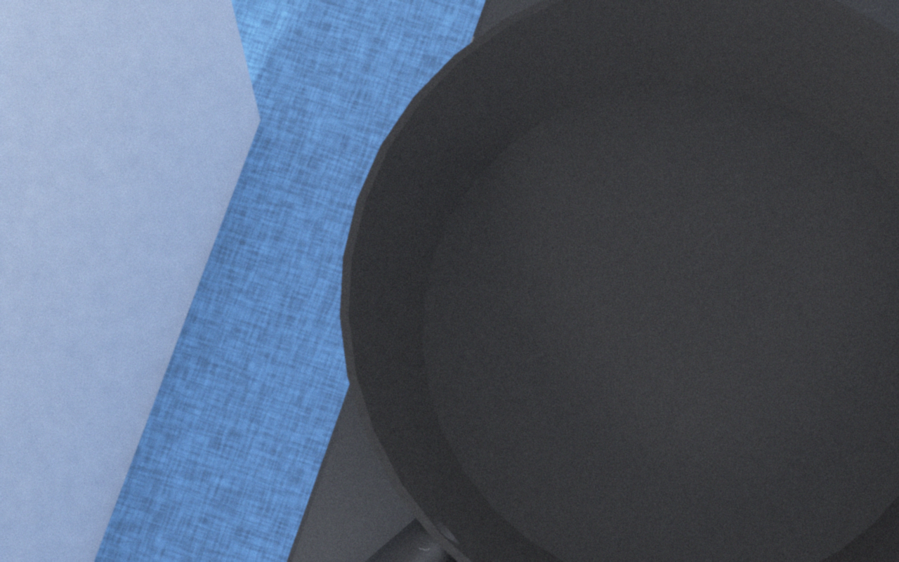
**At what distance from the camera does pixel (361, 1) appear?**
I'd say 1.705 meters.

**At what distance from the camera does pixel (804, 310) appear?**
I'd say 0.830 meters.

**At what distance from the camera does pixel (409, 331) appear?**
I'd say 0.821 meters.

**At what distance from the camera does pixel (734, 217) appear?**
I'd say 0.840 meters.

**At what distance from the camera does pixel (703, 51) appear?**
I'd say 0.844 meters.

